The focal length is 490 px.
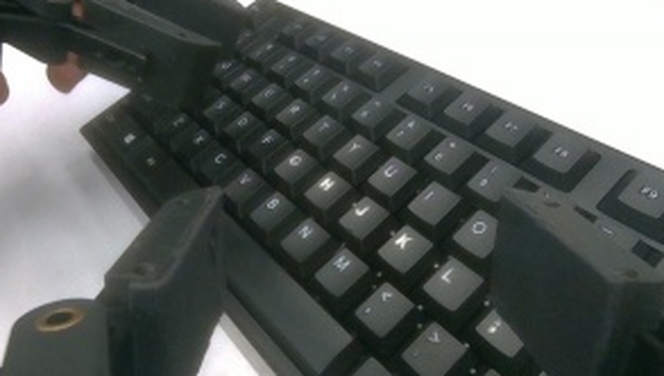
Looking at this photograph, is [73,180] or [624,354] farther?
[73,180]

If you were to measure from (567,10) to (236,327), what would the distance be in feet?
0.708

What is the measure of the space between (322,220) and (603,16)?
0.172 metres

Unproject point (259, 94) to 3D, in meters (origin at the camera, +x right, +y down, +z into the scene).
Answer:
(-0.033, -0.043, 0.223)

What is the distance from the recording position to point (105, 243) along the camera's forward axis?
215 millimetres

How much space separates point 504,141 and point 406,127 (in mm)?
35

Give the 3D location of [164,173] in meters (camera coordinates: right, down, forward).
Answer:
(-0.072, -0.006, 0.208)

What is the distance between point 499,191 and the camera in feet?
0.530

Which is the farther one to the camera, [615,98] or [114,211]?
[114,211]

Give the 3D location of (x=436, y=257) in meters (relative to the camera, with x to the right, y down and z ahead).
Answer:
(0.032, 0.022, 0.155)

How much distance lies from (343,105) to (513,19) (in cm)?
11.1

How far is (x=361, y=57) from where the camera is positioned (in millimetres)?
223

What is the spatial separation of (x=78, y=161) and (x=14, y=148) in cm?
5.3

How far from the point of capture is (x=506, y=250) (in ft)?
0.298

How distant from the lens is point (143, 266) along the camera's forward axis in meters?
0.070

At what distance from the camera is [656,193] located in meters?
0.149

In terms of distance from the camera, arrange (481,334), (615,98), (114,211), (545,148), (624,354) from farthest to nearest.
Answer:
(114,211) → (615,98) → (545,148) → (481,334) → (624,354)

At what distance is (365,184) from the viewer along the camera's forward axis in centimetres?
17.9

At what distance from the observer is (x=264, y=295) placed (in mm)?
161

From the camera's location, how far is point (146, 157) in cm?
21.7

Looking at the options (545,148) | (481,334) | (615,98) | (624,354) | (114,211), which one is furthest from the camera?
(114,211)

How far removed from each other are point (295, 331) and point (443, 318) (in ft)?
0.144

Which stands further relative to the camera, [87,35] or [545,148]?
[545,148]
